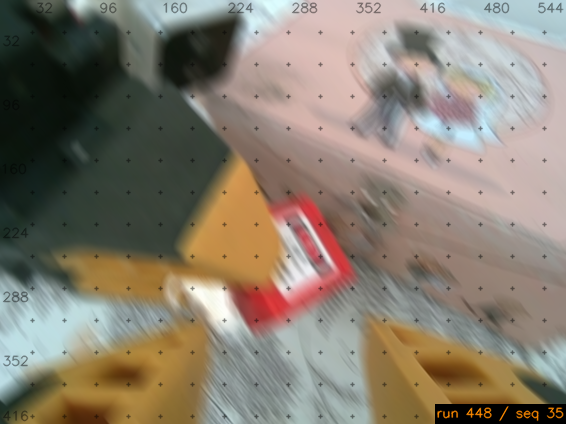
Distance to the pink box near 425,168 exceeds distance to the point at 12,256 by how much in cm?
8.0
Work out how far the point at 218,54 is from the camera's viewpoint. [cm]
15.5
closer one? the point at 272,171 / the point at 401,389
point at 401,389
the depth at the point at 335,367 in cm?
19.5
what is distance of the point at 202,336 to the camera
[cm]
8.8
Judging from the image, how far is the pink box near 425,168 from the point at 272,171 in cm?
8.8
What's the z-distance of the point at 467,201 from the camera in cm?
15.7
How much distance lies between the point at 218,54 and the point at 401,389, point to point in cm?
14.7
